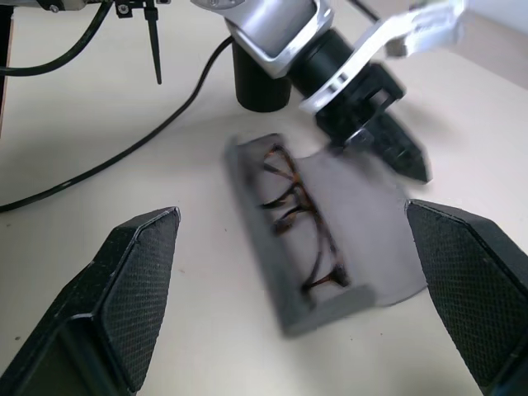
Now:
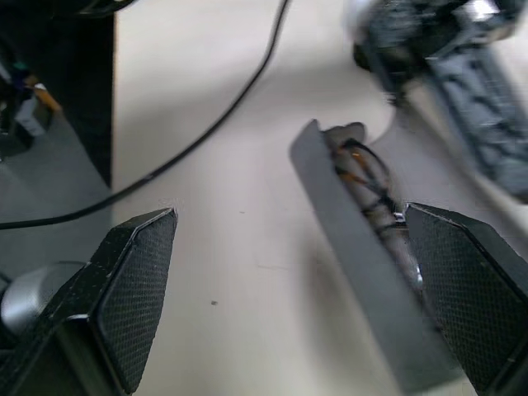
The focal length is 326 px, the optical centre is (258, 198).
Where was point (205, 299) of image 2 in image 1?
hidden
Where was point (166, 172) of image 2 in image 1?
[52, 201]
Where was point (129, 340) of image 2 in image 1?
on the gripper
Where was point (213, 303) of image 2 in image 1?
hidden
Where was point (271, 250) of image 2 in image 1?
hidden
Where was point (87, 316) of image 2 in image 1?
on the gripper
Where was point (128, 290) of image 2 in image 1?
on the gripper
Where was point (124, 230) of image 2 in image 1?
on the gripper
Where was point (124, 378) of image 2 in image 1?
on the gripper
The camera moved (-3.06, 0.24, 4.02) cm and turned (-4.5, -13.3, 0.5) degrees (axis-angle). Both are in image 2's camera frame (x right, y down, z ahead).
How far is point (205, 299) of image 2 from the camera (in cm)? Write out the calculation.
Same point in image 1: hidden, so can't triangulate
Depth ≈ 18.0 cm
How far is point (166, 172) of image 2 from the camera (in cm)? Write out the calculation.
Same point in image 1: (52, 201)
Lens distortion: small
Without the rotation = (52, 201) rotated by (4.5, 13.3, -0.5) degrees = (145, 178)
Shift in x = 145 - 166 = -21 px
Pixels from centre = 145 - 258 = -113 px
Depth = (focal length × move right - pixels from centre × move ahead) / shift = (326 × (-3.06) - (-113) × 4.02) / (-21) = (-997.56 - (-454.26)) / (-21) = -543.3 / (-21) = 25.9 cm
